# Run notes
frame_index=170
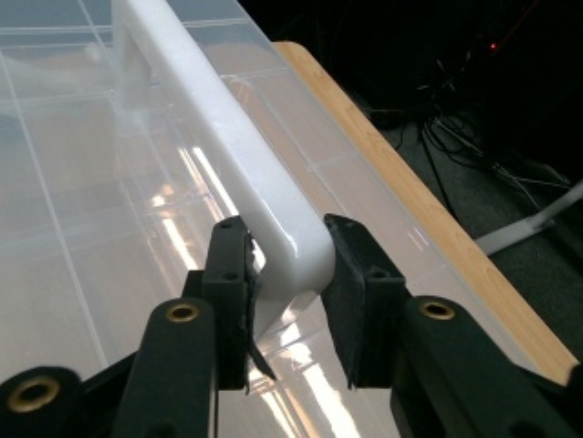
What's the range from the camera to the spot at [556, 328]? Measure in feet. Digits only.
4.5
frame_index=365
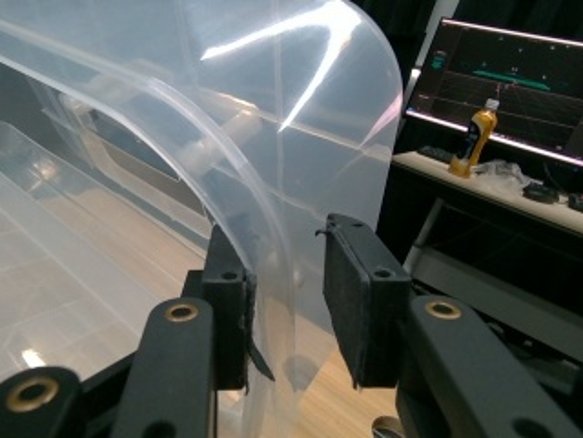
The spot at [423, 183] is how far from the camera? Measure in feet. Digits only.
3.5
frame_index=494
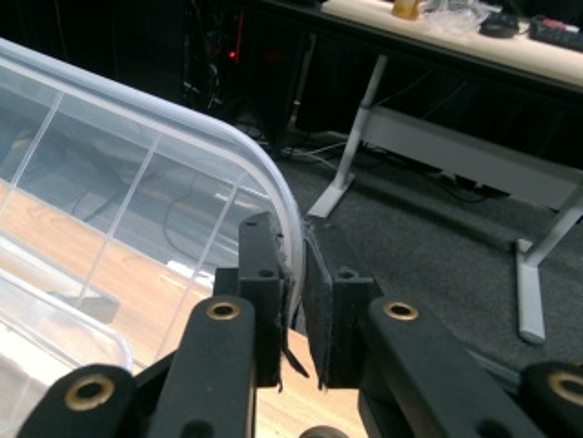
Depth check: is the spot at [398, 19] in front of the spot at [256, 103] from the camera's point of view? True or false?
True
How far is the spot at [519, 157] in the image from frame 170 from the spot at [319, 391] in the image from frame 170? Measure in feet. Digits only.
6.4
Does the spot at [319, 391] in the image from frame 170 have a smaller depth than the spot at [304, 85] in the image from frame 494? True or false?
True
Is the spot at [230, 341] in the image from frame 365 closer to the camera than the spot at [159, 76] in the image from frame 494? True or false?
True
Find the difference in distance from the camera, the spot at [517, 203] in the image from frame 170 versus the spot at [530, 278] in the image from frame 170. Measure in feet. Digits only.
0.8
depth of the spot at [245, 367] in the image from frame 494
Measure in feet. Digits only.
0.2
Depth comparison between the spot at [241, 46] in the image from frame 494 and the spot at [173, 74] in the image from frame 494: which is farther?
spot at [241, 46] in the image from frame 494
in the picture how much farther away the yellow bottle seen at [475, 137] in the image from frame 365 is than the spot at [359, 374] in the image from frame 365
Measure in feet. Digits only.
3.6
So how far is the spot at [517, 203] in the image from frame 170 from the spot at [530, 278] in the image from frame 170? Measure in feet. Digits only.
1.2
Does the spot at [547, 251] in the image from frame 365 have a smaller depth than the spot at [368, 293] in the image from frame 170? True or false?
False
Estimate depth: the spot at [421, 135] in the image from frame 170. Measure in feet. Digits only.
5.8
